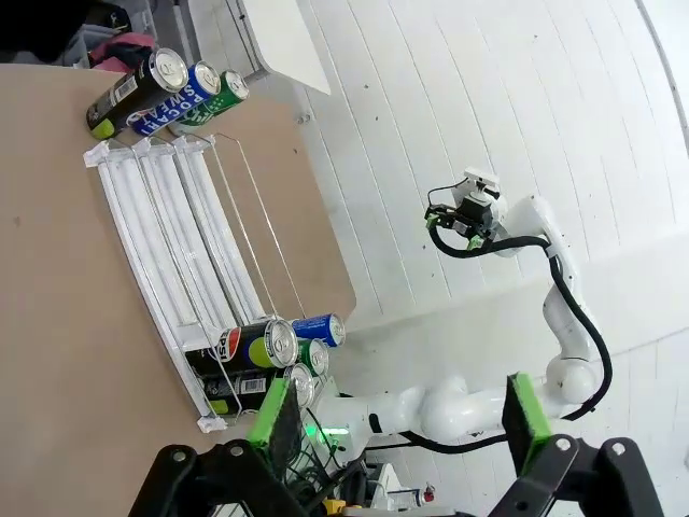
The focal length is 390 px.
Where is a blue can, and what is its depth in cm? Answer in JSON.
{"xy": [201, 86], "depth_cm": 42.0}
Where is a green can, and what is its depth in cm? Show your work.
Location: (314, 358)
Endpoints: (313, 339), (313, 375)
Span in the image = 375 - 339 = 36 px
Real span ~ 4.7 cm
Distance = focal length * real span / span in the image = 390 * 4.7 / 36 = 50.9 cm
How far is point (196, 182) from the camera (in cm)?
56.3
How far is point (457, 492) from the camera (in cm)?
222.2
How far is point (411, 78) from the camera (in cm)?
172.0
